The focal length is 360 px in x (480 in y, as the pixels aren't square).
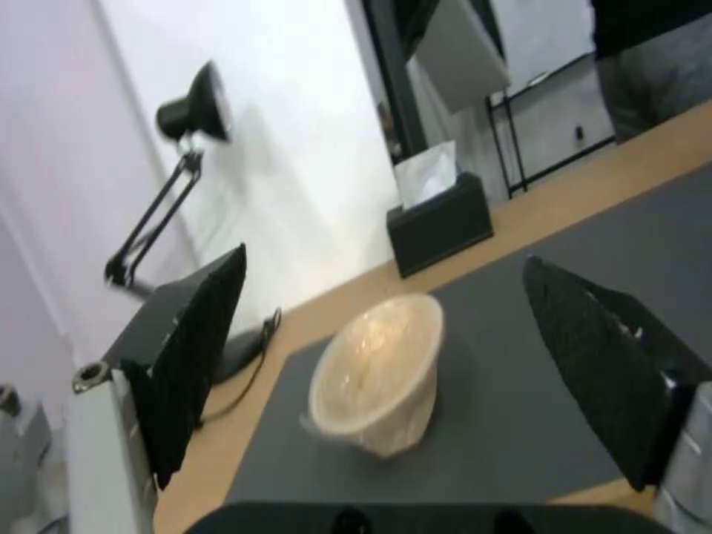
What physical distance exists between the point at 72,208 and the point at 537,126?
2.886 metres

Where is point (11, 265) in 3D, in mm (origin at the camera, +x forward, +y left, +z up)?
(878, 852, 8)

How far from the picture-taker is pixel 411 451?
1.179 ft

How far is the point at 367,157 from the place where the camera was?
854mm

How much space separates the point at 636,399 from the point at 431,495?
26.5cm

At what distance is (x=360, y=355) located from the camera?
17.68 inches

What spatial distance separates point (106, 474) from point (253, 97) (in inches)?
34.46

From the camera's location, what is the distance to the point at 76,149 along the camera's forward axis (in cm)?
88.3

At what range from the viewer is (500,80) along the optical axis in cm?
174.1

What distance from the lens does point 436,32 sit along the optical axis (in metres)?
1.816

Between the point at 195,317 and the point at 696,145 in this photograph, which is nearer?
the point at 195,317

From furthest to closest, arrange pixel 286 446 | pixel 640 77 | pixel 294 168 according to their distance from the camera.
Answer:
pixel 640 77
pixel 294 168
pixel 286 446

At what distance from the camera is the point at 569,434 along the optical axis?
29.5cm

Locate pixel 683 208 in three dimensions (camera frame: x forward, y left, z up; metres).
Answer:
(0.481, -0.444, 0.062)

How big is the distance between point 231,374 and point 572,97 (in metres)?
2.945

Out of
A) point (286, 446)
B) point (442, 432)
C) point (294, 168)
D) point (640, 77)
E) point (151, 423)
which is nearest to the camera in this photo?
point (151, 423)

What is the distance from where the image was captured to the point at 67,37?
0.827 meters

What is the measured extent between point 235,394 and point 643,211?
697 mm

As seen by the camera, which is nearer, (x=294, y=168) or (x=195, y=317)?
(x=195, y=317)

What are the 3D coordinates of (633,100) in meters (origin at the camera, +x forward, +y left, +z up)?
(1.086, -0.850, 0.387)

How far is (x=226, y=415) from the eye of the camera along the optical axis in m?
0.601

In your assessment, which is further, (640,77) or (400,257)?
(640,77)

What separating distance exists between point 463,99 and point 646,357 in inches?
83.59
